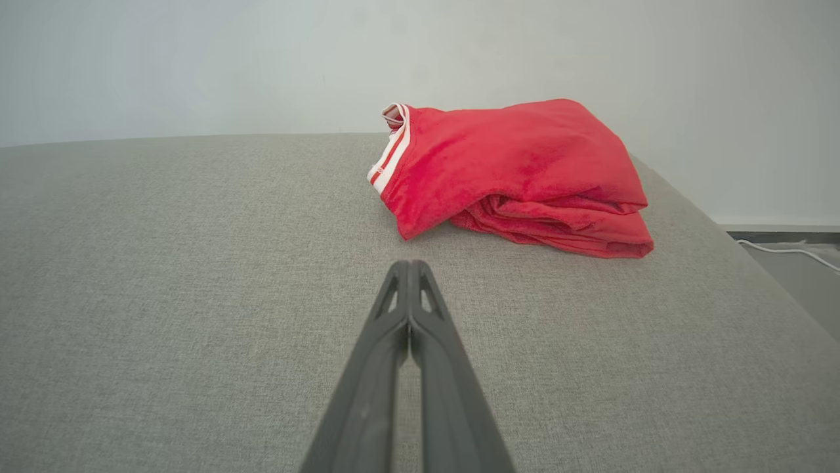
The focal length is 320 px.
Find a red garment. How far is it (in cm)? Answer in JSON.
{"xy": [517, 171], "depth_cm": 23.8}
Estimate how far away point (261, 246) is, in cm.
24.3
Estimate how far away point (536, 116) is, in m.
0.277
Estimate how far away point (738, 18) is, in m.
0.514
